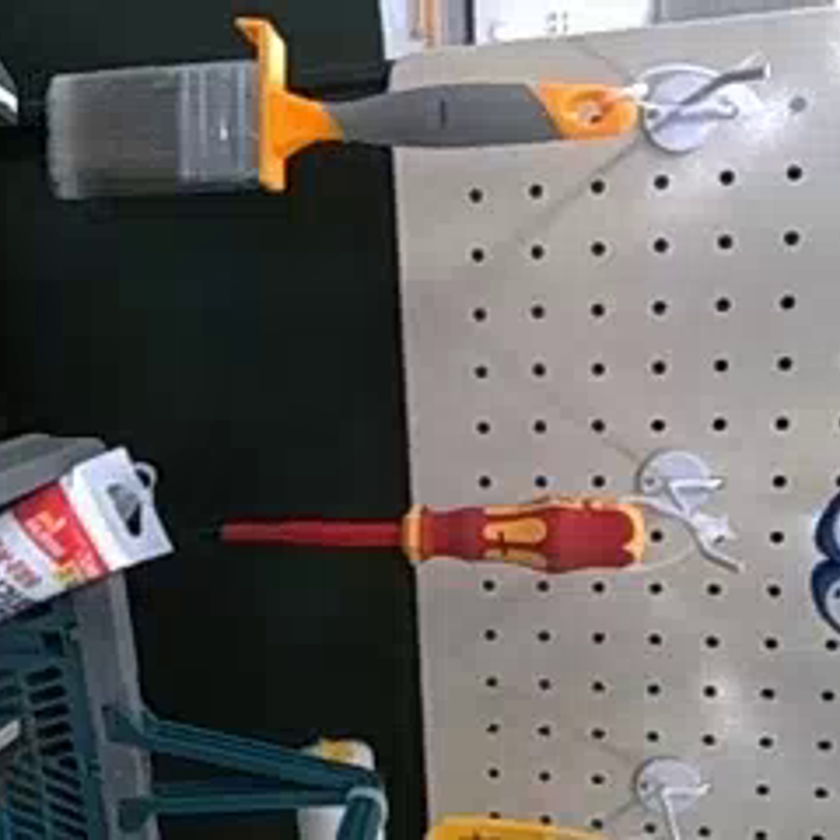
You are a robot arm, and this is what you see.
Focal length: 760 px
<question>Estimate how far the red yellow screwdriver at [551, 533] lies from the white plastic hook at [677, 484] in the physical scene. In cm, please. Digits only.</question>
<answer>10.1</answer>
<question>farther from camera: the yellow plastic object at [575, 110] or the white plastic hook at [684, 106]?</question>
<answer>white plastic hook</answer>
